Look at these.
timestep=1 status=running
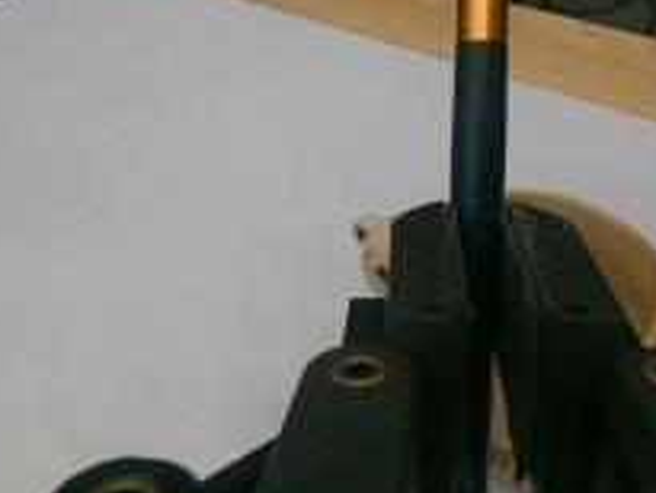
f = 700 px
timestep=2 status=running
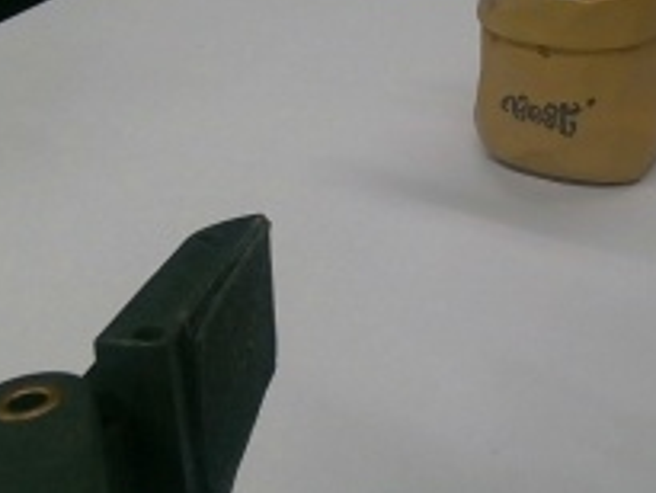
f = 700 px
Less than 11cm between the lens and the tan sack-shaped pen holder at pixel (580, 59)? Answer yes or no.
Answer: no
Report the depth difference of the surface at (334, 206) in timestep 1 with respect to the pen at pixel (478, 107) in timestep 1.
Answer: approx. 25.8cm
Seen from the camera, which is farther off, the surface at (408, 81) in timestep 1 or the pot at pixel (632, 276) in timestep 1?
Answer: the surface at (408, 81) in timestep 1
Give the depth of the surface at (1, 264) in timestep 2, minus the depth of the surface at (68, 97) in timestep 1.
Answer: -13.4cm
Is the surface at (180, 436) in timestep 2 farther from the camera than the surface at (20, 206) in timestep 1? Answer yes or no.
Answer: no
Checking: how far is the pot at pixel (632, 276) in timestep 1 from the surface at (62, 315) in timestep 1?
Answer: approx. 25.1cm
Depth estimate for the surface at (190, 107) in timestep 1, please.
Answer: approx. 42.4cm
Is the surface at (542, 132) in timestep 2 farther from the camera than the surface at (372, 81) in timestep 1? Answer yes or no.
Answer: no
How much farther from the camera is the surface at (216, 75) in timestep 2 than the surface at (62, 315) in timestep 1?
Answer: 10.0cm
